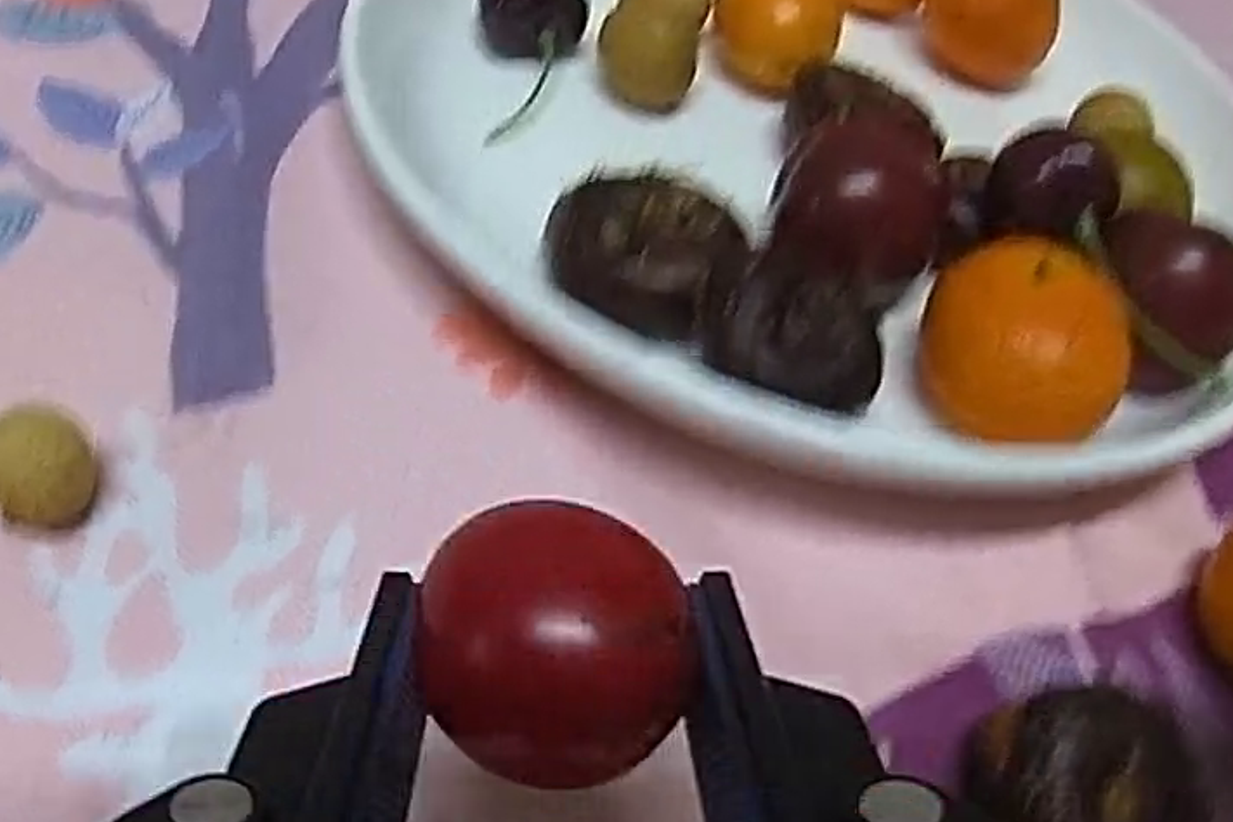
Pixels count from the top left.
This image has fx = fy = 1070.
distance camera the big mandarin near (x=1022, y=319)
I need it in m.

around 0.187m

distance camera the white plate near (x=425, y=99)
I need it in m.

around 0.252m

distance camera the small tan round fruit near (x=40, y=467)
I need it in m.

around 0.176m

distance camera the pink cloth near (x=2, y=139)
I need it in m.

around 0.253m

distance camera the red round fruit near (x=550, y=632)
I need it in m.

around 0.105m

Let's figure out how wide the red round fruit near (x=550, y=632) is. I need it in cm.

around 2.9cm

